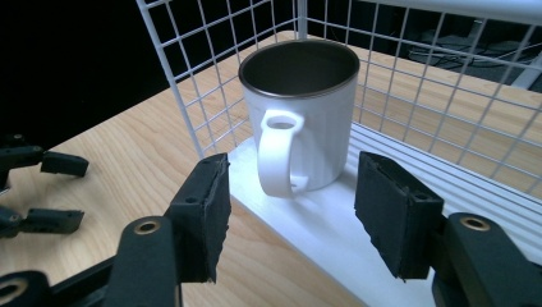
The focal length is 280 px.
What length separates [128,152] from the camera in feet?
1.09

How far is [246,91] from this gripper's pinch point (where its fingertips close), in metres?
0.10

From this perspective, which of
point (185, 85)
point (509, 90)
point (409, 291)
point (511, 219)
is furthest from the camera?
point (185, 85)

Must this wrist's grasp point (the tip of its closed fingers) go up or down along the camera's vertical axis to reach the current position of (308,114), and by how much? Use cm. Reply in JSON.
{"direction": "up", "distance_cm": 3.4}

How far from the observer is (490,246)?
0.06 meters

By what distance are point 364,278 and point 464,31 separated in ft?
7.27

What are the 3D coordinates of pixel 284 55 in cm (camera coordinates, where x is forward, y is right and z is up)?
(23.8, 1.3, 8.5)

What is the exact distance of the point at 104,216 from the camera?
0.27m

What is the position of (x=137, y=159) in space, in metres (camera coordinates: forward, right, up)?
(0.322, -0.154, -0.006)

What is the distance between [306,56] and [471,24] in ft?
7.10

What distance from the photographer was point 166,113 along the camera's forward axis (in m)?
0.38

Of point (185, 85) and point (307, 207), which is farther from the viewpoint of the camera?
point (185, 85)

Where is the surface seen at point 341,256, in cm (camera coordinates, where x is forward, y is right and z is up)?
(20.3, 5.3, -7.5)

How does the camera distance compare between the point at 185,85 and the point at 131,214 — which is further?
the point at 185,85

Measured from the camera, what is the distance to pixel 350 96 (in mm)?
193

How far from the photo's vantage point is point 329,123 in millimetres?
192

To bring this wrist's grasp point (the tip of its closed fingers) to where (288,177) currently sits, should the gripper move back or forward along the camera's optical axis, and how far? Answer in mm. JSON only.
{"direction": "forward", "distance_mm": 55}

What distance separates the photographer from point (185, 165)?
0.31 m

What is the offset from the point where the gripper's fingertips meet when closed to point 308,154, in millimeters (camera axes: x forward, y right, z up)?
(94, 20, 8)

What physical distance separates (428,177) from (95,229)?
0.31 m

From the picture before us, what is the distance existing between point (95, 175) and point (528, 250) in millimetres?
399

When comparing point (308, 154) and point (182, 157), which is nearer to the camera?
point (308, 154)

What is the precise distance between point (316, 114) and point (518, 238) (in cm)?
17.5

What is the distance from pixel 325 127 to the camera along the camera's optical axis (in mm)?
192

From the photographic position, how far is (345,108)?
0.635 ft

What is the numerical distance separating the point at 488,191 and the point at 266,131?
0.20 metres

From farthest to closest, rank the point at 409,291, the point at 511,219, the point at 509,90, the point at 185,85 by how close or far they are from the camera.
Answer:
the point at 185,85
the point at 509,90
the point at 511,219
the point at 409,291
